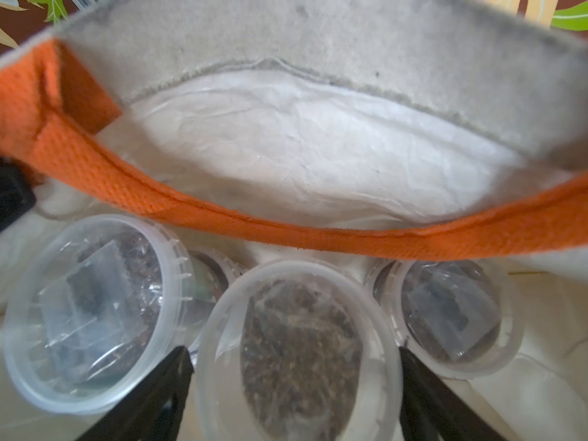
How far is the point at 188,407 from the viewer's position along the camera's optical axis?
188mm

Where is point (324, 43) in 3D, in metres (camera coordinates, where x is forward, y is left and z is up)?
(0.068, -0.008, 0.045)

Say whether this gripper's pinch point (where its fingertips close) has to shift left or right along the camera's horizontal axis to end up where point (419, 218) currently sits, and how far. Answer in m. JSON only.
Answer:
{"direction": "right", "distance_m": 0.059}

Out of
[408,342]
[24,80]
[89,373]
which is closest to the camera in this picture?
[24,80]

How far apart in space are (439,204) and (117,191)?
121 mm

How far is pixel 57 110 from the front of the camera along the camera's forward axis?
0.065 meters

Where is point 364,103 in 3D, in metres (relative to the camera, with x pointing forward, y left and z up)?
(0.077, -0.022, 0.034)

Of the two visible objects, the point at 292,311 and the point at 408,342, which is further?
the point at 408,342

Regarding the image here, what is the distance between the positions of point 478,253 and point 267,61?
0.099 m

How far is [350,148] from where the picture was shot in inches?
3.67

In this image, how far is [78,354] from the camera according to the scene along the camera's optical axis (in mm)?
90

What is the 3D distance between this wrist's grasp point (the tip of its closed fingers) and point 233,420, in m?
0.026

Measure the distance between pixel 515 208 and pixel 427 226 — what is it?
0.137 ft

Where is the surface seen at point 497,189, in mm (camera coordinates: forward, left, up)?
(81, -66, 9)

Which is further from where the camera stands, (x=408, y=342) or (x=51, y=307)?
(x=408, y=342)

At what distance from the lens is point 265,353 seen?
0.284 ft

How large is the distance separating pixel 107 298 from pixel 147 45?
8.4 centimetres

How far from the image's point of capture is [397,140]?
0.082 meters

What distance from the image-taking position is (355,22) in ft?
0.205

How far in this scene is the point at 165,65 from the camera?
0.251 feet

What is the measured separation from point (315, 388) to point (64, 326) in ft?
0.312

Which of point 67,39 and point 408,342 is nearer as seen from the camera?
point 67,39

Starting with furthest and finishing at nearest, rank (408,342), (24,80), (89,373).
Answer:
1. (408,342)
2. (89,373)
3. (24,80)

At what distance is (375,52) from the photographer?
0.215 feet

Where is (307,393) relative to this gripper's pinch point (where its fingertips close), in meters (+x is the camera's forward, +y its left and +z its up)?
(-0.013, -0.006, -0.003)

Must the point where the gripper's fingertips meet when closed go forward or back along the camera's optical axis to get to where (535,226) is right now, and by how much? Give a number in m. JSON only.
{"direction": "back", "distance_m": 0.022}

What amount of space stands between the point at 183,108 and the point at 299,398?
0.336ft
